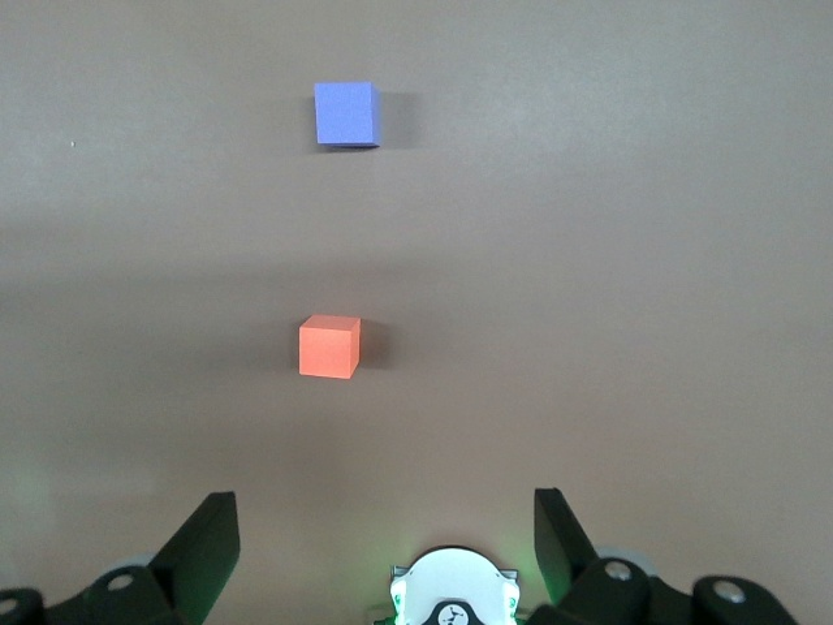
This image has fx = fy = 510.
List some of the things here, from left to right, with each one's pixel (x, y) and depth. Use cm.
orange cube: [328, 344]; 59.8 cm
blue cube: [348, 113]; 52.5 cm

